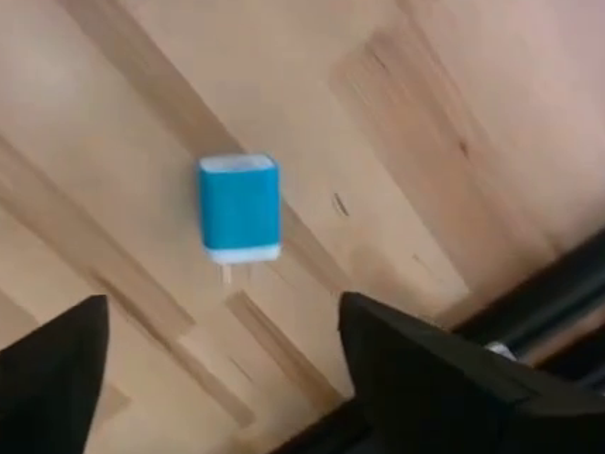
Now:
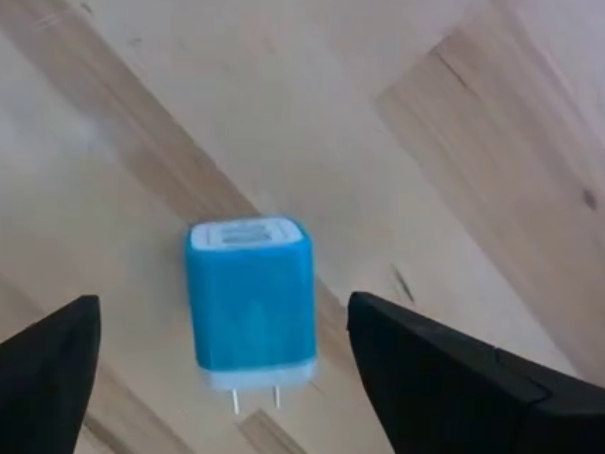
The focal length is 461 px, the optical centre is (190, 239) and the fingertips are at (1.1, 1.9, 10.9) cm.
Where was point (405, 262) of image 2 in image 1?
[340, 184]
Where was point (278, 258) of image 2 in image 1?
[258, 178]
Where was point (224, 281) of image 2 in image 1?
[224, 193]
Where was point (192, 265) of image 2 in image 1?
[203, 182]
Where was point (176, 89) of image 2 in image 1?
[190, 62]
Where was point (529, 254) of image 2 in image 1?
[422, 181]
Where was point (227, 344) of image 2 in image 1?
[223, 232]
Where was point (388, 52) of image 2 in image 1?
[333, 42]
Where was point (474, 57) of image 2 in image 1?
[391, 48]
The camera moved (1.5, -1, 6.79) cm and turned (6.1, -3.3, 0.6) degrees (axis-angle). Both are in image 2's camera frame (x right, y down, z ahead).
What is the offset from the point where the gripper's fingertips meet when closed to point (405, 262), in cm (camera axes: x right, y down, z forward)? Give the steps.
In image 1: (340, 184)
Lens distortion: small
Corrected for the turn = (340, 184) rotated by (-6.1, 3.3, -0.6) degrees = (368, 231)
Parallax in x = 368 - 405 = -37 px
Pixels from centre = 368 - 190 = 178 px
Depth = (focal length * move right - pixels from centre * move ahead) / parallax = (461 * 1.5 - 178 * 6.79) / (-37) = (691.5 - 1208.62) / (-37) = -517.12 / (-37) = 14.0 cm
Right of the camera = (x - centre x) * depth / focal length = (405 - 190) * 14.0 / 461 = 6.5 cm
Down from the camera = (y - centre y) * depth / focal length = (262 - 239) * 14.0 / 461 = 0.7 cm
Offset = (right, down, depth) - fingertips = (6.5, 0.7, 14.0) - (1.1, 1.9, 10.9) = (5.4, -1.2, 3.1) cm
Between the fingers? no
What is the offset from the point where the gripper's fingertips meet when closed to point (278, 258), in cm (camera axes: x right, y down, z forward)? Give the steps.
In image 1: (258, 178)
Lens distortion: small
Corrected for the turn = (258, 178) rotated by (-6.1, 3.3, -0.6) degrees = (284, 226)
Parallax in y = 226 - 258 = -32 px
Pixels from centre = 226 - 239 = -13 px
Depth = (focal length * move down - pixels from centre * move ahead) / parallax = (461 * (-1) - (-13) * 6.79) / (-32) = (-461 - (-88.27)) / (-32) = -372.73 / (-32) = 11.6 cm
Right of the camera = (x - centre x) * depth / focal length = (278 - 190) * 11.6 / 461 = 2.2 cm
Down from the camera = (y - centre y) * depth / focal length = (258 - 239) * 11.6 / 461 = 0.5 cm
Offset = (right, down, depth) - fingertips = (2.2, 0.5, 11.6) - (1.1, 1.9, 10.9) = (1.1, -1.4, 0.7) cm
Between the fingers? maybe
